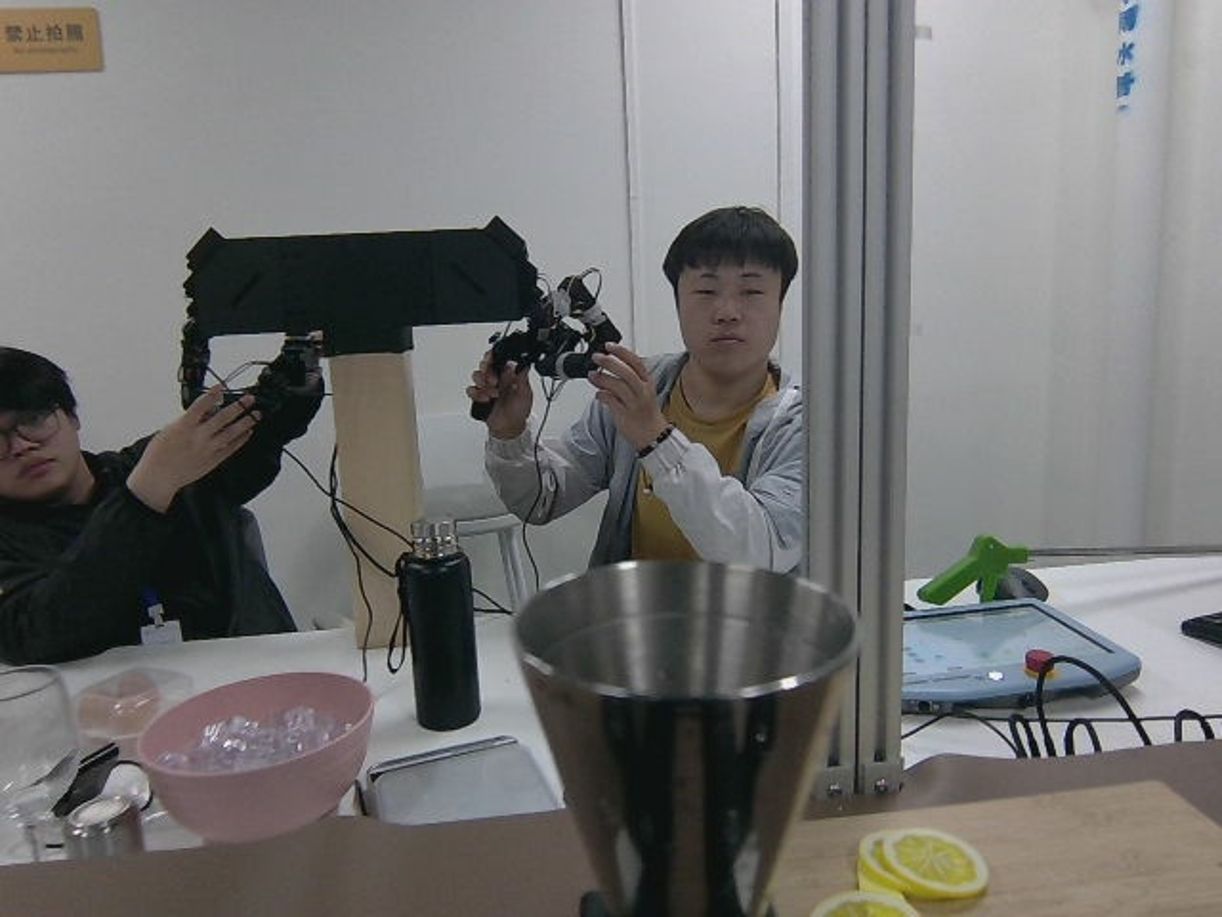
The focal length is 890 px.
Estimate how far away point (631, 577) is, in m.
0.209
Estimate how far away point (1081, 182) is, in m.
2.459
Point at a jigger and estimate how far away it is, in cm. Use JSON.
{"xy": [701, 746], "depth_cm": 13.0}
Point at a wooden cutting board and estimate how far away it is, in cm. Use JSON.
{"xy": [1127, 849], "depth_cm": 51.5}
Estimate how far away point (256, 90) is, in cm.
225.7
